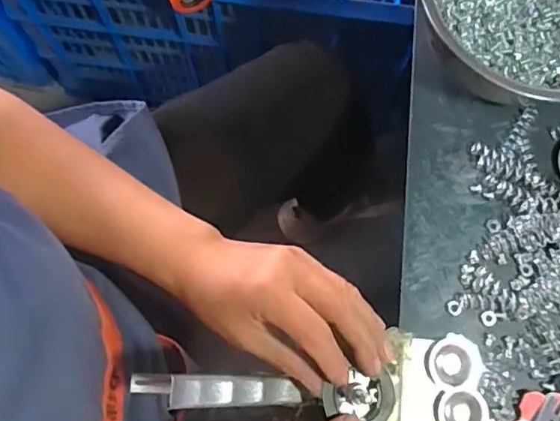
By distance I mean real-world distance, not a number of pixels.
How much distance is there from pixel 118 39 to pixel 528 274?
0.693 meters

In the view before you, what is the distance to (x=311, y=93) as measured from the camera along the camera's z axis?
0.514 metres

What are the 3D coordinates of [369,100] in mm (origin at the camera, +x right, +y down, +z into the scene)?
(142, -174, 816)

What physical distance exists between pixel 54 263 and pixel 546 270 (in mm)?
334

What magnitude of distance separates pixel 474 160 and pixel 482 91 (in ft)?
0.201

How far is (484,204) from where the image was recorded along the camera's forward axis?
412 mm

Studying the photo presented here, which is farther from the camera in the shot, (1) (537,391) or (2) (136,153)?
(2) (136,153)

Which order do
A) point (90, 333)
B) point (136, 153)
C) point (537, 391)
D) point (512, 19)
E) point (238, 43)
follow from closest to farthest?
point (90, 333), point (537, 391), point (512, 19), point (136, 153), point (238, 43)

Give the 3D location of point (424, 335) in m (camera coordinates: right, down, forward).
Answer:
(0.105, 0.089, 0.388)

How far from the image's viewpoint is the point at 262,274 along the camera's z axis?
32.3 cm

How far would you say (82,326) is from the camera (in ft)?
1.009

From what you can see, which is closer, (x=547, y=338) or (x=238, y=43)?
(x=547, y=338)

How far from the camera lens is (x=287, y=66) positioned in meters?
0.521

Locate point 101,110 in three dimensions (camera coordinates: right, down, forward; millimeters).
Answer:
(-170, -97, 515)

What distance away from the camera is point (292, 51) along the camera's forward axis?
53.2cm

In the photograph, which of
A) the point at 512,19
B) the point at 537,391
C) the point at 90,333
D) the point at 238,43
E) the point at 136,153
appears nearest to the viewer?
the point at 90,333

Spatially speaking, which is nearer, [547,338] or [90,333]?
[90,333]

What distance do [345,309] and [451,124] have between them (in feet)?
0.618

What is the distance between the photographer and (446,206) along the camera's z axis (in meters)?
0.413

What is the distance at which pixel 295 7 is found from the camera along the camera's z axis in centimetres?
66.5

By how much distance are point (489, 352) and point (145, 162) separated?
325 millimetres

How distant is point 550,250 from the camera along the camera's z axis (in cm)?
38.9

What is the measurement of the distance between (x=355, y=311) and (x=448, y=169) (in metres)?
0.155
